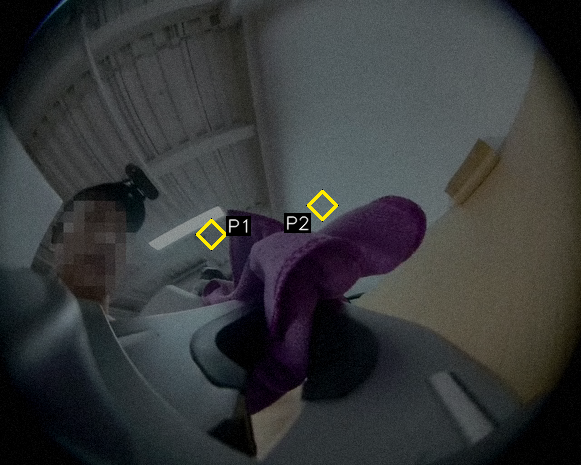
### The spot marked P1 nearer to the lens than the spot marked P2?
No.

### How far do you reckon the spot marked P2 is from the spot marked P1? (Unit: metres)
2.20 m.

